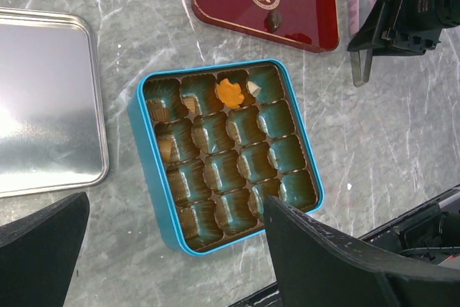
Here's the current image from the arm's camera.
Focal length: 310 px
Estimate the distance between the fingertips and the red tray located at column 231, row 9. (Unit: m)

0.359 m

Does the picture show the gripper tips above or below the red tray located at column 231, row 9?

below

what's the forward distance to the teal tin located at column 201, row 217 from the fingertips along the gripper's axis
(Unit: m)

0.091 m

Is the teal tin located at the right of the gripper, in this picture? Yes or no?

yes

